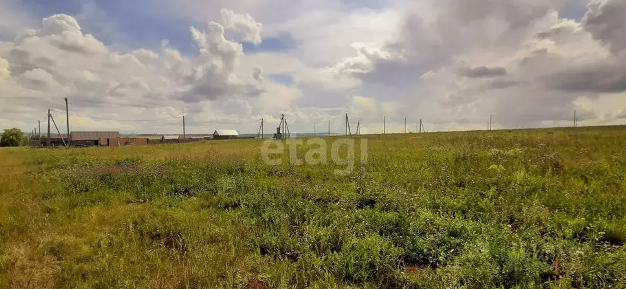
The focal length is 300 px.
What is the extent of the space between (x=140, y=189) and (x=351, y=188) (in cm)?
619

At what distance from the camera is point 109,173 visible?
11.4 meters

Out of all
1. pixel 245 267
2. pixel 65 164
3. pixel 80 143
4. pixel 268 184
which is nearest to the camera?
pixel 245 267

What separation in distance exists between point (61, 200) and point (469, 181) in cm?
1074

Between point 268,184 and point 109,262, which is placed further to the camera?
point 268,184

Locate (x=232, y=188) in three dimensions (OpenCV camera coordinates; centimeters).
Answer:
(-228, 126, 838)

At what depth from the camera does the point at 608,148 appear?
37.2 feet

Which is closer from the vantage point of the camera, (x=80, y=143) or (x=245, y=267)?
(x=245, y=267)

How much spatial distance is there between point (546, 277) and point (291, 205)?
4452 mm

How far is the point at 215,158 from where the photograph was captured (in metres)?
14.5

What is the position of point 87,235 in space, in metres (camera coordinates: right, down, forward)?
(-4.03, 1.63, 5.32)

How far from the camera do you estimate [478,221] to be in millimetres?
5125

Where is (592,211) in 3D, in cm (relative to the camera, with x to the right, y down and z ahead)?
(522, 126, 550)

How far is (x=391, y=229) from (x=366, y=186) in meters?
2.80

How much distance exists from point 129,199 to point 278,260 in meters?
5.88

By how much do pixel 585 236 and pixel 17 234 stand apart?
9.59 m

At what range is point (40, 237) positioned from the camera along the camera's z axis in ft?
17.0

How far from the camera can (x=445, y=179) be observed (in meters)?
8.30

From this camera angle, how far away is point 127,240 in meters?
5.17

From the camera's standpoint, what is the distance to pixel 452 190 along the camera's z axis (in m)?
7.23

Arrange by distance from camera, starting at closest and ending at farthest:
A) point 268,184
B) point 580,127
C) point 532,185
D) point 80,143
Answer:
point 532,185 < point 268,184 < point 580,127 < point 80,143

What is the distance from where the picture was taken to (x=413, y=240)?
451 cm
